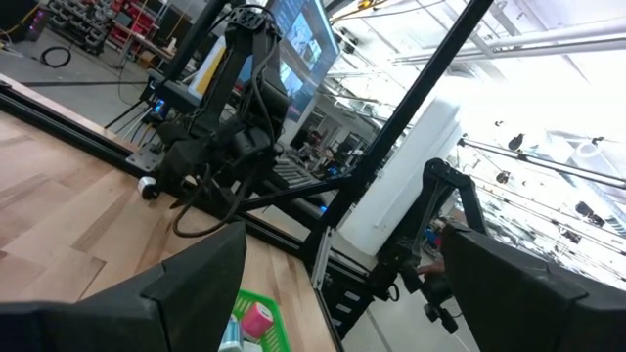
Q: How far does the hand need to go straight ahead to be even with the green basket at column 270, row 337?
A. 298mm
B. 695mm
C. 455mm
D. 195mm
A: D.
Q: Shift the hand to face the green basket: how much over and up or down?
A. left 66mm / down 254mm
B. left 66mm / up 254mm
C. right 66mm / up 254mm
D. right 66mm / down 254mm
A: A.
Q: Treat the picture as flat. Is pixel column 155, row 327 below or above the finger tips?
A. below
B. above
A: A.
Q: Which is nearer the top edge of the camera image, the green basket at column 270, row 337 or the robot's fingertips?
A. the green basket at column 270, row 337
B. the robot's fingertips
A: B.
